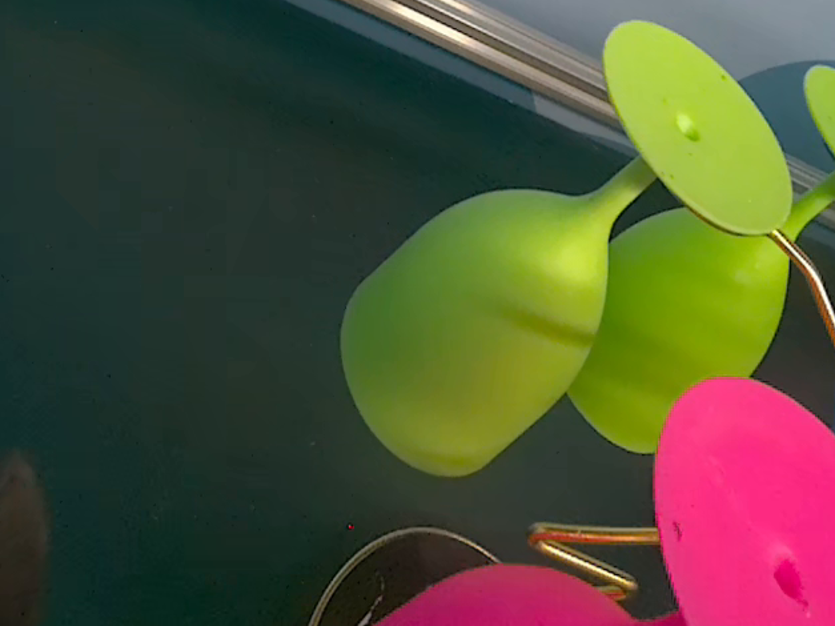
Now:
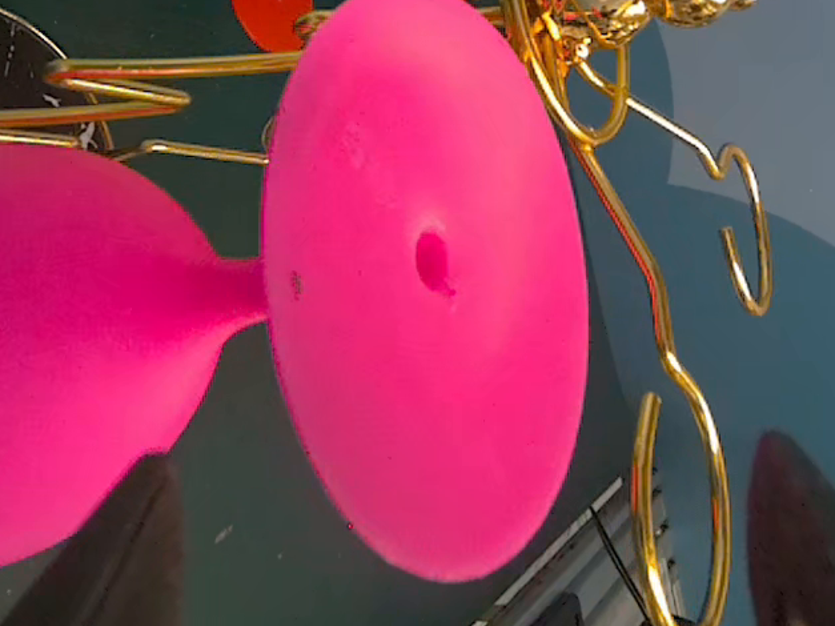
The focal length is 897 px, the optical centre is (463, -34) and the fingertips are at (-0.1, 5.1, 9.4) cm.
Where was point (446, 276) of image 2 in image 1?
[801, 590]
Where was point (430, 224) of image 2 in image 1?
[784, 551]
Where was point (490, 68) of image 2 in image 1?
[813, 444]
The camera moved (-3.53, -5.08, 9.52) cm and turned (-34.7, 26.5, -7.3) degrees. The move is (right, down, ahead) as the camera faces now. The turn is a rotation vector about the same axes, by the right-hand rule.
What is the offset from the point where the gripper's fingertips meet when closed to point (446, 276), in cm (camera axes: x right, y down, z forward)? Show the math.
In image 1: (801, 590)
Lens distortion: small, but non-square pixels can throw off triangulation
Depth by eye: about 12.9 cm
Right of the camera: about -0.2 cm
Down from the camera: about 4.1 cm
From the fingertips = (right, down, depth) - fingertips = (-0.2, 4.1, 12.9) - (-0.1, 5.1, 9.4) = (-0.1, -1.0, 3.5) cm
If I closed now, would that point be between the fingertips? no
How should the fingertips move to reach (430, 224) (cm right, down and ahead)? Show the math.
In image 1: (784, 551)
Lens distortion: small, but non-square pixels can throw off triangulation
Depth by eye: about 13.0 cm
Right of the camera: about -0.5 cm
Down from the camera: about 3.5 cm
From the fingertips = (right, down, depth) - fingertips = (-0.5, 3.5, 13.0) - (-0.1, 5.1, 9.4) = (-0.4, -1.6, 3.6) cm
If I closed now, would that point be between the fingertips? no
